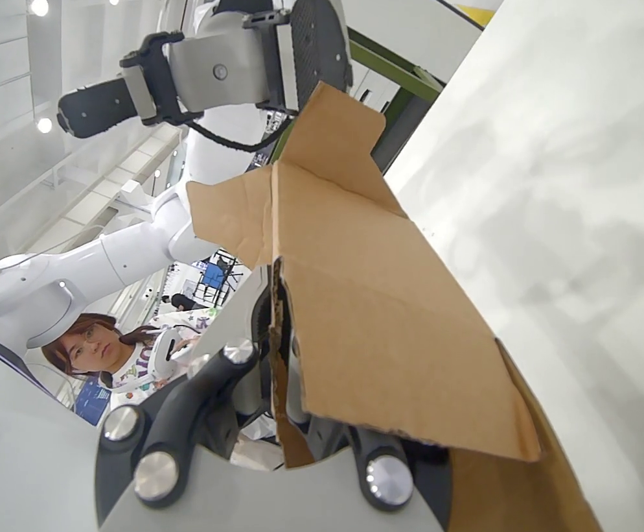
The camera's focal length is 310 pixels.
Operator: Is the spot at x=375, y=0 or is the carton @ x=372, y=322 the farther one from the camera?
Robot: spot at x=375, y=0
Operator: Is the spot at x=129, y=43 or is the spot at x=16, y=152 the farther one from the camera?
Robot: spot at x=129, y=43
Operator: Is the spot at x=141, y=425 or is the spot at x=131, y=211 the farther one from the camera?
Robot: spot at x=131, y=211
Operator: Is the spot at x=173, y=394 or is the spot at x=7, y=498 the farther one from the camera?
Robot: spot at x=7, y=498
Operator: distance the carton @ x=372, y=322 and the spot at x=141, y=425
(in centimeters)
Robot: 6.1
